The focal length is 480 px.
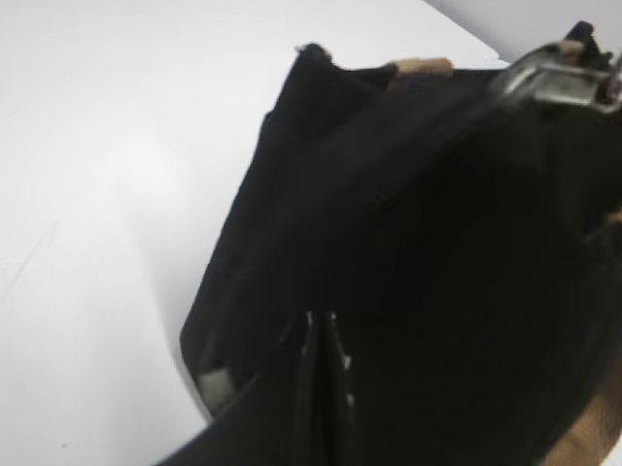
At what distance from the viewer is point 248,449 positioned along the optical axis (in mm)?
64

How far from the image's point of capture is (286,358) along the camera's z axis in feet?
0.30

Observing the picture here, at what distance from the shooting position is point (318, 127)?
0.514 ft

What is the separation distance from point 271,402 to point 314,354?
1.8cm

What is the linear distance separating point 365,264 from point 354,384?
2.82 inches

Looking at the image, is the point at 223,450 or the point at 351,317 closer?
the point at 223,450

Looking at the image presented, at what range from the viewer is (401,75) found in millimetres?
169

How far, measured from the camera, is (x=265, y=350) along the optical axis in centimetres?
18.2

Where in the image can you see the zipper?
[559,83]

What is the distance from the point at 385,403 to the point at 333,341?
0.90 inches

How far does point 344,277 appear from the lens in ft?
0.51

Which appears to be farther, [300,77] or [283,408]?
[300,77]

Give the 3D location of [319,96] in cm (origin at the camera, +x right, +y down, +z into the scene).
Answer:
(0.2, -3.9, 15.3)

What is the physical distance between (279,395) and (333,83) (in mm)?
100

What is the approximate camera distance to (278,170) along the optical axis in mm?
170

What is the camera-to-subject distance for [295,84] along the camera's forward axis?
0.508 feet

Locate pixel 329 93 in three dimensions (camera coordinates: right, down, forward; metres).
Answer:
(0.005, -0.040, 0.151)

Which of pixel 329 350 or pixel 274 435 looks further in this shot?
pixel 329 350
